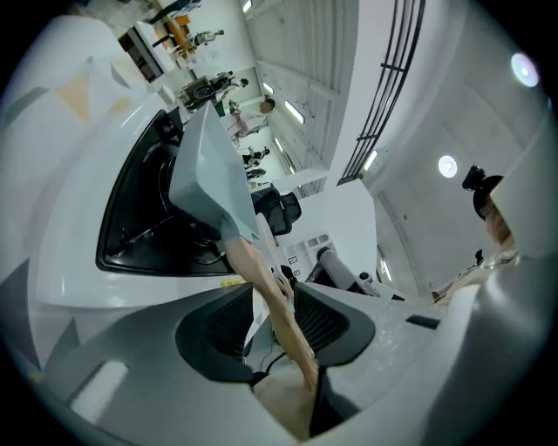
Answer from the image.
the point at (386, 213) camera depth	4.8 m
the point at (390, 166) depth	3.4 m
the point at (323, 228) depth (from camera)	3.3 m
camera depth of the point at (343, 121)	1.6 m
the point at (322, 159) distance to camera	3.3 m
